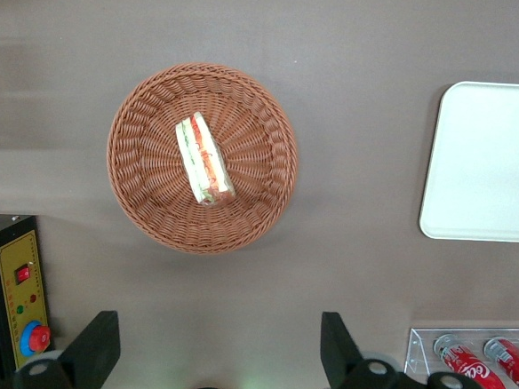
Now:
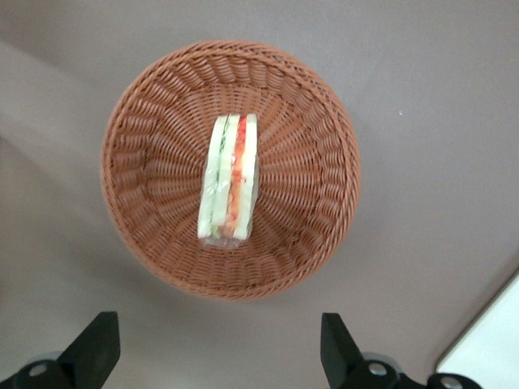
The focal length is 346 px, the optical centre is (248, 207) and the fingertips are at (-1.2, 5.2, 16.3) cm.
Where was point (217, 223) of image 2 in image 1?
[205, 187]
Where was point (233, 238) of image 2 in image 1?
[220, 193]
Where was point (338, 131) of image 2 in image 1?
[256, 94]
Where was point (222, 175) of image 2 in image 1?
[195, 158]
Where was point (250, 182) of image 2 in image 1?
[215, 154]
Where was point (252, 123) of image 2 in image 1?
[199, 118]
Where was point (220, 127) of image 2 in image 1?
[180, 131]
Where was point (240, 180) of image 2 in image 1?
[208, 156]
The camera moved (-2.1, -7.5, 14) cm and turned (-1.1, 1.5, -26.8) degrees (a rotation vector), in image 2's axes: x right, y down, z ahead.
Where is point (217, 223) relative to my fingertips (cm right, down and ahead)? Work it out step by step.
Same point in image 1: (205, 187)
Lens distortion: small
Without the rotation = (205, 187) rotated by (1.1, -1.5, 26.8) degrees = (211, 161)
Parallax in y = 161 − 223 = -62 px
Pixels from centre = 161 − 207 = -46 px
Depth = (focal length × move down − pixels from centre × move ahead) / parallax = (346 × (-7.5) − (-46) × 14) / (-62) = (-2595 − (-644)) / (-62) = -1951 / (-62) = 31.5 cm
Right of the camera = (x − centre x) × depth / focal length = (217 − 248) × 31.5 / 346 = -2.8 cm
Down from the camera = (y − centre y) × depth / focal length = (223 − 207) × 31.5 / 346 = 1.5 cm
Offset = (right, down, depth) − fingertips = (-2.8, 1.5, 31.5) − (-1.2, 5.2, 16.3) = (-1.6, -3.7, 15.2) cm
Would the fingertips close on that exact spot? no
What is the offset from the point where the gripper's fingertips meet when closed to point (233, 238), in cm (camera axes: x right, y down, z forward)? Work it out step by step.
Same point in image 1: (220, 193)
Lens distortion: small
Without the rotation = (220, 193) rotated by (1.1, -1.5, 26.8) degrees = (222, 173)
Parallax in y = 173 − 238 = -65 px
Pixels from centre = 173 − 207 = -34 px
Depth = (focal length × move down − pixels from centre × move ahead) / parallax = (346 × (-7.5) − (-34) × 14) / (-65) = (-2595 − (-476)) / (-65) = -2119 / (-65) = 32.6 cm
Right of the camera = (x − centre x) × depth / focal length = (233 − 248) × 32.6 / 346 = -1.4 cm
Down from the camera = (y − centre y) × depth / focal length = (238 − 207) × 32.6 / 346 = 2.9 cm
Offset = (right, down, depth) − fingertips = (-1.4, 2.9, 32.6) − (-1.2, 5.2, 16.3) = (-0.2, -2.3, 16.3) cm
Would the fingertips close on that exact spot? no
